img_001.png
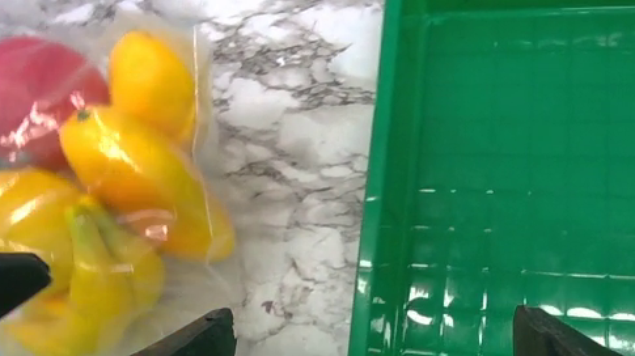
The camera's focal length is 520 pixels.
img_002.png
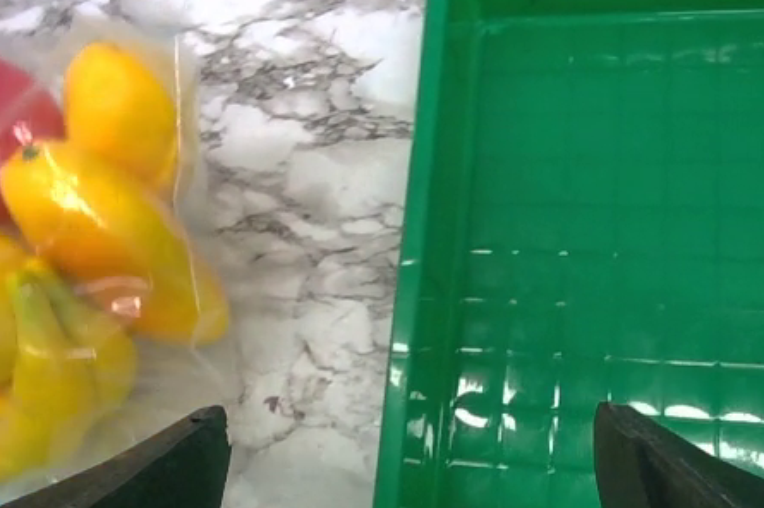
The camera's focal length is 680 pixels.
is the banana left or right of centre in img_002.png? left
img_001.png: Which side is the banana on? left
